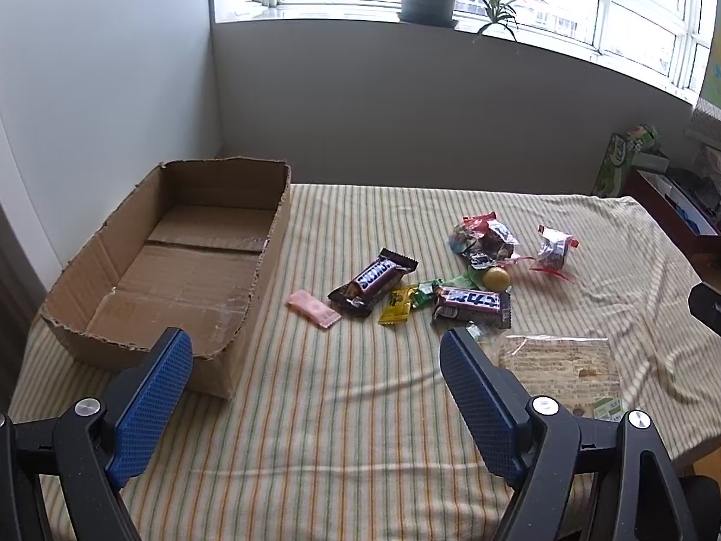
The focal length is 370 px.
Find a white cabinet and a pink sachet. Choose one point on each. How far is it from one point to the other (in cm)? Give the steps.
White cabinet: pixel (86, 75), depth ≈ 33.6 cm
Pink sachet: pixel (314, 307), depth ≈ 31.2 cm
Gap in the image plane ≈ 36.5 cm
Depth gap = 33.6 − 31.2 = 2.4 cm
Distance = √(gap in the image plane² + depth gap²) = √(36.5² + 2.4²) = 36.6 cm
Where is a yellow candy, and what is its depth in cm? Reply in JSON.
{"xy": [397, 304], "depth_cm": 30.5}
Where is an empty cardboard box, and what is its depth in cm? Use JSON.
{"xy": [181, 277], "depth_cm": 34.0}
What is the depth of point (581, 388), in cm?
19.7
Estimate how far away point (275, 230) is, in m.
0.314
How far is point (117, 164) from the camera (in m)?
0.434
